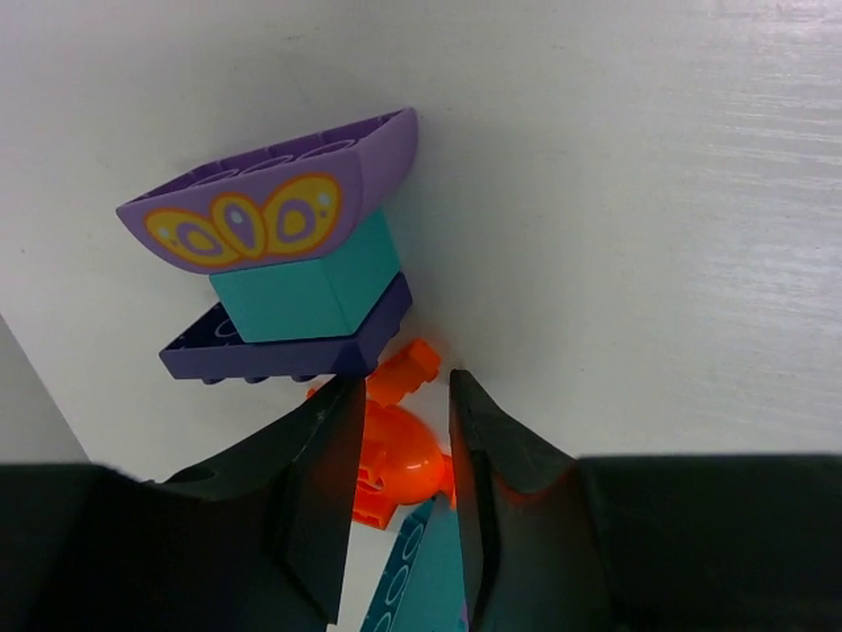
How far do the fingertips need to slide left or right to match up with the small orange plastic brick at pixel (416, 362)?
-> 0.4 cm to the right
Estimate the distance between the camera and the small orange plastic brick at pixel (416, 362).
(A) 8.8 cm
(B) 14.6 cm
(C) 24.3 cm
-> B
